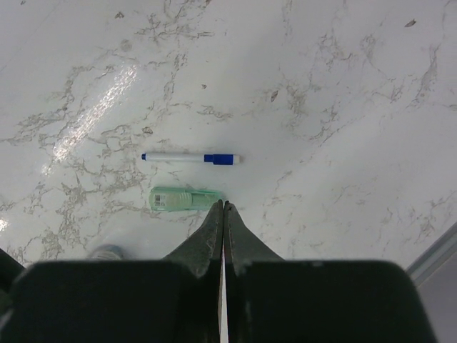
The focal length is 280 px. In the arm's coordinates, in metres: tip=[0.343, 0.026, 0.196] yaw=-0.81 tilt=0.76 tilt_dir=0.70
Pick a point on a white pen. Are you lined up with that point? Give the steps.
White pen: pixel (216, 158)
Where the gripper would land if it went straight down: (215, 173)
Error right in the picture: about 0.001 m
Error up in the picture: about 0.018 m
Picture right, in the arm's axes = (cos(yaw), sin(yaw)) = (cos(-0.81), sin(-0.81)) = (0.689, -0.724)
Picture up, in the arm's axes = (-sin(yaw), cos(yaw)) = (0.724, 0.689)
Move = error right * picture right + error up * picture up = 0.001 * (0.689, -0.724) + 0.018 * (0.724, 0.689) = (0.014, 0.012) m
New position = tip + move = (0.343, 0.026) + (0.014, 0.012) = (0.357, 0.038) m
Length of the move = sqrt(0.014^2 + 0.012^2) = 0.018 m
Lined up (within 0.02 m)? 0.018 < 0.02, so yes
